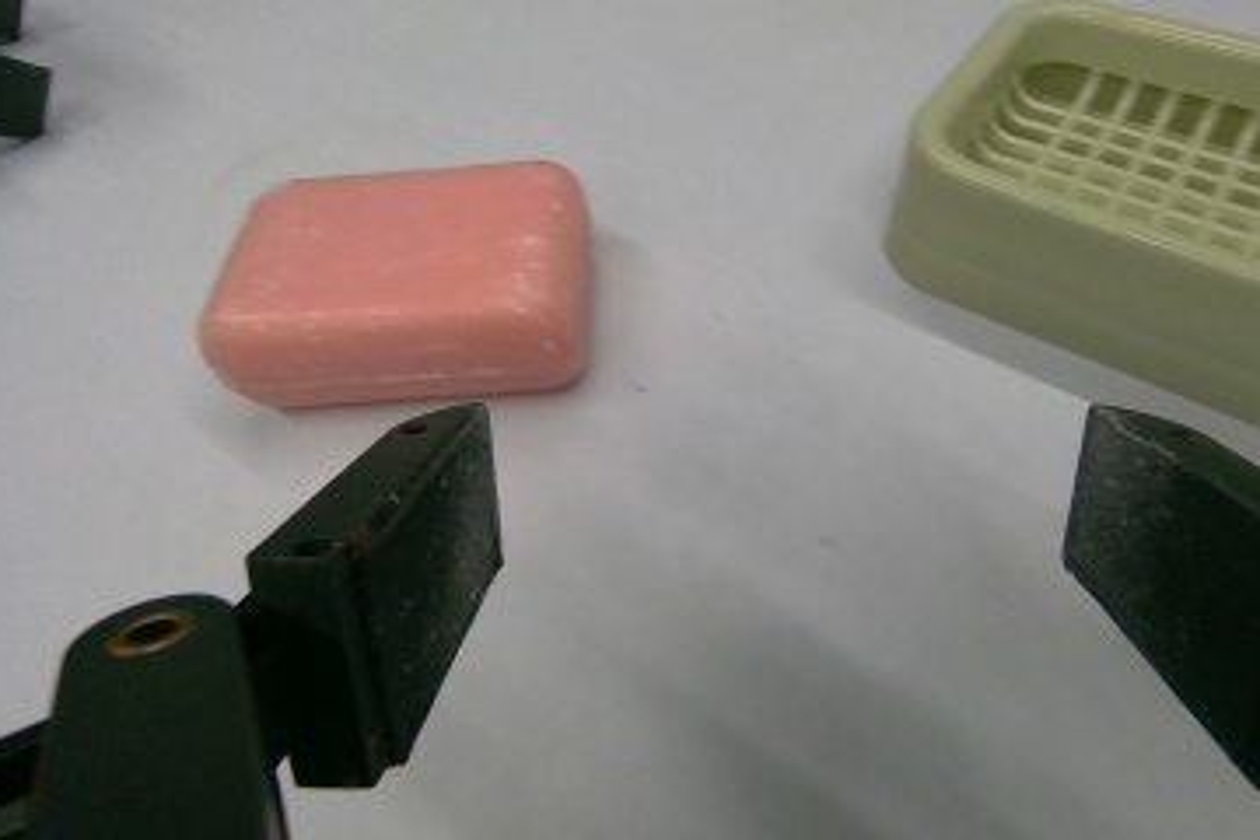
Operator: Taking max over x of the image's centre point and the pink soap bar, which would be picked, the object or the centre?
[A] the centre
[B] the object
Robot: [A] the centre
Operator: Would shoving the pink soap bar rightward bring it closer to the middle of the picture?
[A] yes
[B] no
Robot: [A] yes
